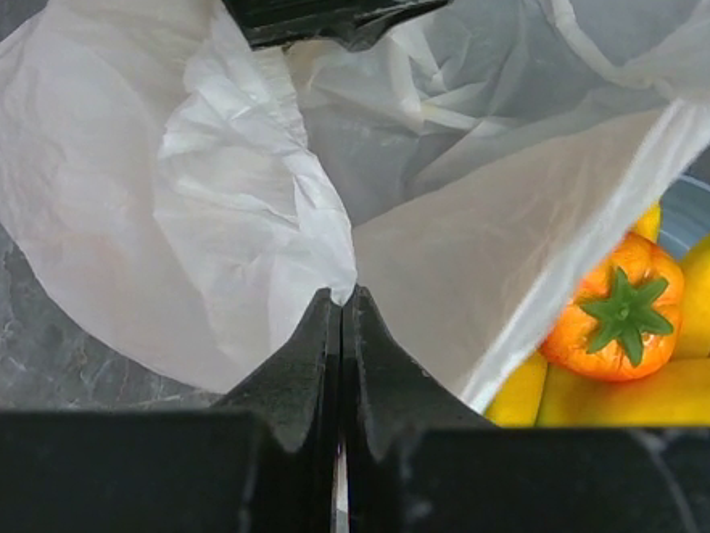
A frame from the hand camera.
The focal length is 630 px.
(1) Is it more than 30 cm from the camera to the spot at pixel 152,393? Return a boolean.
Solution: True
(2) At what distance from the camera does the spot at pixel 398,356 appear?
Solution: Roughly 10.3 cm from the viewpoint.
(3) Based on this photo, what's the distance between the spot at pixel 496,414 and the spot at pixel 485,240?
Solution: About 10.0 cm, straight-line.
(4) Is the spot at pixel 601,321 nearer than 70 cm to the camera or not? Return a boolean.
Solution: True
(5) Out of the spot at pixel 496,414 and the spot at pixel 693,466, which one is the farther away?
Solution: The spot at pixel 496,414, by depth.
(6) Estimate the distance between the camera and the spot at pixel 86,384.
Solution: Approximately 37.6 cm.
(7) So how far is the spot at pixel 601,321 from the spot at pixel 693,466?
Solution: About 26.8 cm apart.
